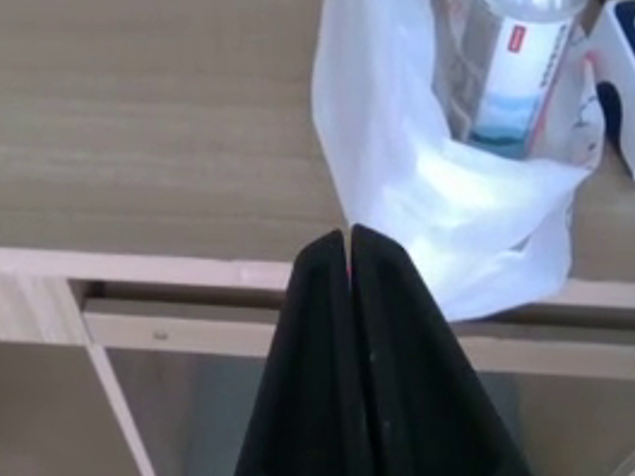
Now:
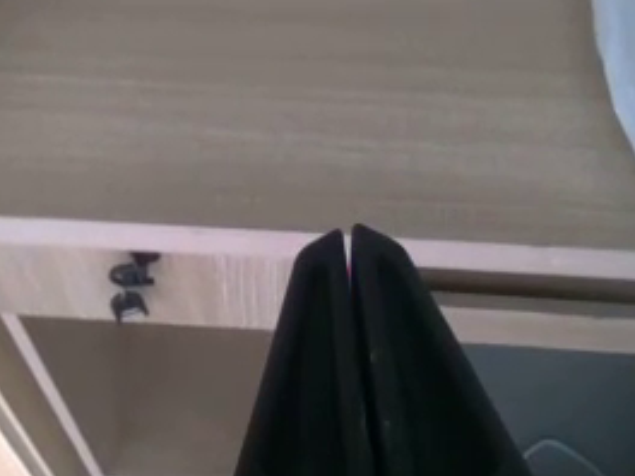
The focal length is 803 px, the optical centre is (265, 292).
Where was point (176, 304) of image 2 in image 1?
out of view
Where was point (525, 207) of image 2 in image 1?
[216, 219]
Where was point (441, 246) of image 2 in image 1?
[121, 260]
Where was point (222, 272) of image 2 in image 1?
out of view
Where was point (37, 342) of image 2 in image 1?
out of view
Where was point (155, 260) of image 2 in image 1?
out of view
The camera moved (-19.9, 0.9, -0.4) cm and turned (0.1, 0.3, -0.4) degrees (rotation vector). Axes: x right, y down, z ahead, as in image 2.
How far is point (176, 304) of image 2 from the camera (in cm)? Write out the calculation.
In image 1: out of view, so can't triangulate
Estimated depth ≈ 60.2 cm
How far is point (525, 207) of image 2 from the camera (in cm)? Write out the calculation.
In image 1: (216, 219)
Lens distortion: small
Corrected for the turn = (216, 219) rotated by (-0.1, -0.3, 0.4) degrees = (212, 220)
Parallax in x = 212 − 525 = -313 px
Pixels from centre = 212 − 265 = -53 px
Depth = (focal length × move right − pixels from centre × move ahead) ÷ parallax = (803 × (-19.9) − (-53) × (-0.4)) ÷ (-313) = (-15979.7 − 21.2) ÷ (-313) = -16000.9 ÷ (-313) = 51.1 cm
